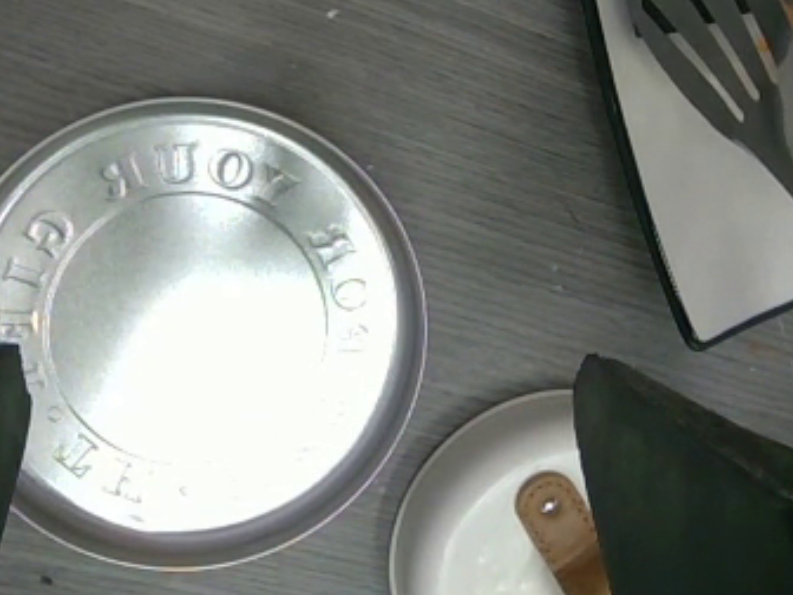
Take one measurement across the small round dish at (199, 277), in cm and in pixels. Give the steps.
Real span ≈ 14.1 cm
Edge pixels: (80, 124), (297, 538)
Apparent span = √((297 - 80)² + (538 - 124)²) = 467 px
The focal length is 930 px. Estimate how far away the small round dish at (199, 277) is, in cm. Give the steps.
Depth = focal length · real span / apparent span = 930 · 14.1 / 467 = 28.1 cm
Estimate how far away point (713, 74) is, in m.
0.240
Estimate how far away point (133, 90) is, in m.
0.260
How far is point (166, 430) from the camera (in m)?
0.278
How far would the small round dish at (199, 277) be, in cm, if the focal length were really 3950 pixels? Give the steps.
Depth = focal length · real span / apparent span = 3950 · 14.1 / 467 = 119.3 cm
